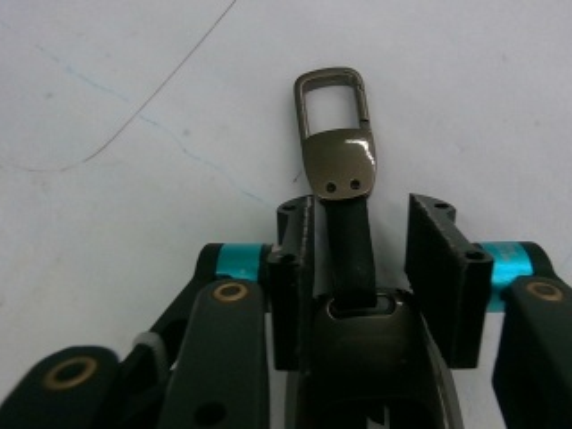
<question>I'd like the distance from the camera to the keychain seen at (336,165). Round it.</question>
<answer>4 inches</answer>
<question>At what distance from the camera does the surface at (295,183) appear? Round it.</question>
<answer>5 inches</answer>
<question>The surface at (440,65) to the keychain seen at (336,165), how far? Round it.</question>
<answer>2 inches</answer>
